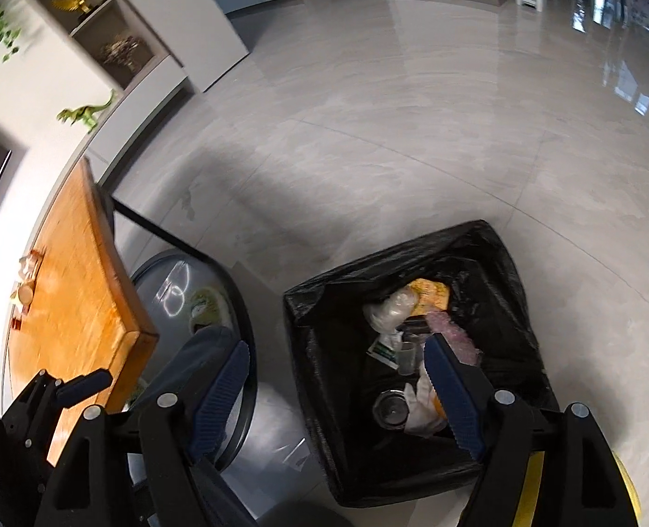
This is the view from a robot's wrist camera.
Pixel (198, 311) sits 65.3 cm from the camera.
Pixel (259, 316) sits 65.9 cm from the camera.
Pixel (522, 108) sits 60.1 cm from the camera.
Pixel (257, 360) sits 61.7 cm from the camera.
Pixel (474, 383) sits 7.9 cm from the camera.
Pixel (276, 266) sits 69.0 cm from the camera.
